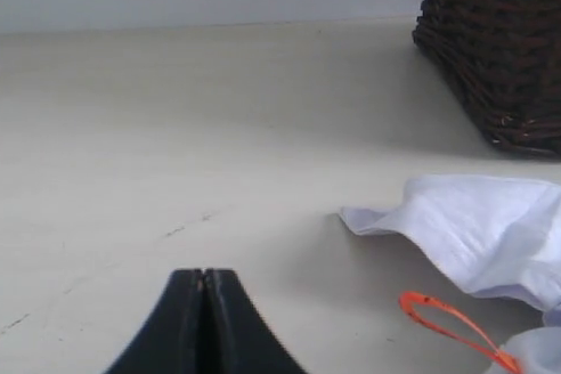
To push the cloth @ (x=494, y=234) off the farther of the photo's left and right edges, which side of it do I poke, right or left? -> right
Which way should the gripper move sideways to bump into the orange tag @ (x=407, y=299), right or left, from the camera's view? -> right
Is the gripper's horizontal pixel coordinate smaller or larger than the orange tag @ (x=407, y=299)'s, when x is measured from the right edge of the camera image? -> larger
